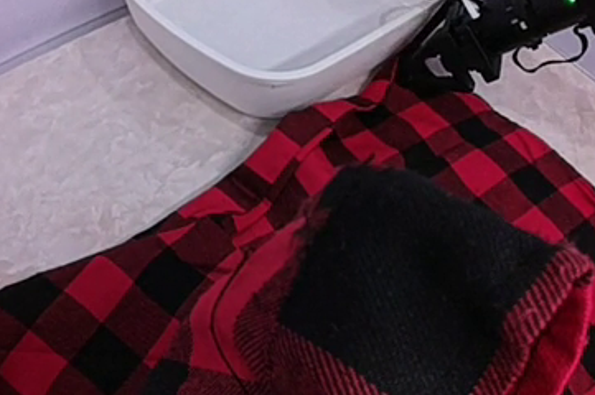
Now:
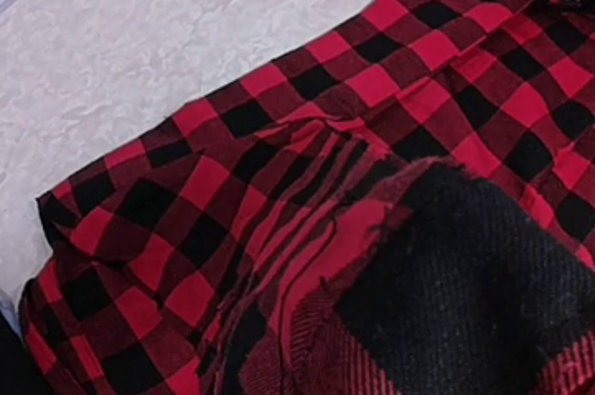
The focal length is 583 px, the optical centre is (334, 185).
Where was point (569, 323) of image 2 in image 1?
on the gripper
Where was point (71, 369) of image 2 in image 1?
out of view
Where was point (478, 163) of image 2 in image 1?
out of view
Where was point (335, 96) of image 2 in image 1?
hidden
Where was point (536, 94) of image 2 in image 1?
hidden
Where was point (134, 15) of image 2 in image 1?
[89, 151]
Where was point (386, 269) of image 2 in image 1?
on the gripper
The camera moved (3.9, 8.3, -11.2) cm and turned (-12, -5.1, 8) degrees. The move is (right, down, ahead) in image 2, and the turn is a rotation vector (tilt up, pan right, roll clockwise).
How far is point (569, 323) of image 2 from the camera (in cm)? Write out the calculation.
Match in image 1: it moves with the camera, so can't triangulate
Estimated depth ≈ 7.0 cm
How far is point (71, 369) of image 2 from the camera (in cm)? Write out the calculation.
Match in image 1: out of view, so can't triangulate
Estimated depth ≈ 40.1 cm
